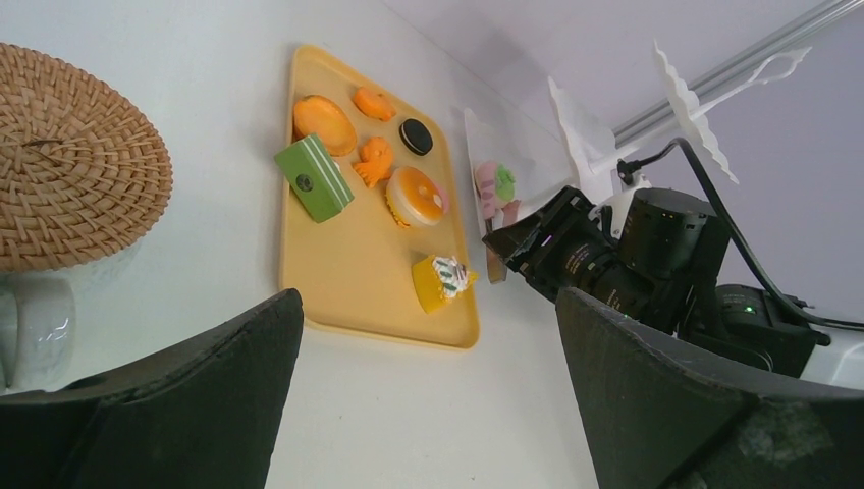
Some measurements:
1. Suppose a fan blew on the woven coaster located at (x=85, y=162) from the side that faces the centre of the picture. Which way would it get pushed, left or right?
left
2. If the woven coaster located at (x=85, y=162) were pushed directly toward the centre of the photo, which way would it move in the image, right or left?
right
